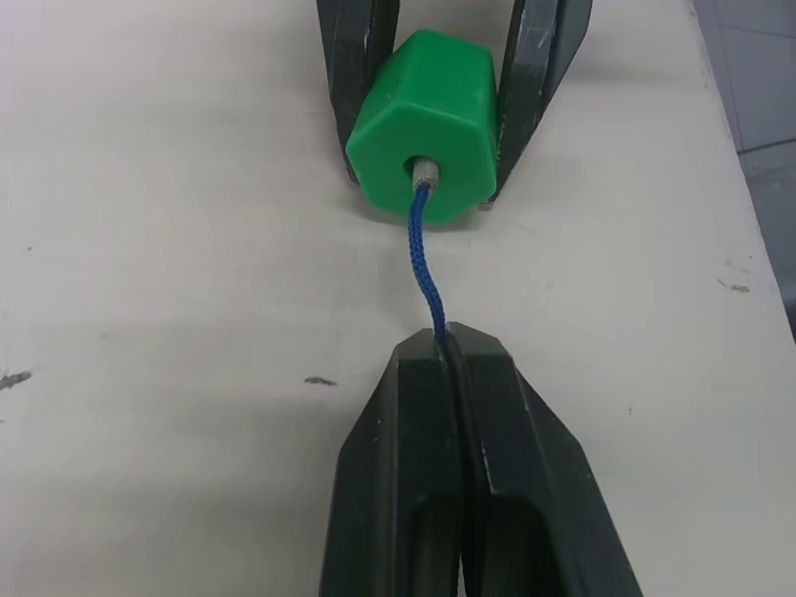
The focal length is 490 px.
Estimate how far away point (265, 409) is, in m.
0.09
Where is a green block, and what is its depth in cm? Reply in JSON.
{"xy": [429, 102], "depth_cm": 9.0}
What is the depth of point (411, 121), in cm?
9.1
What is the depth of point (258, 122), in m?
0.12
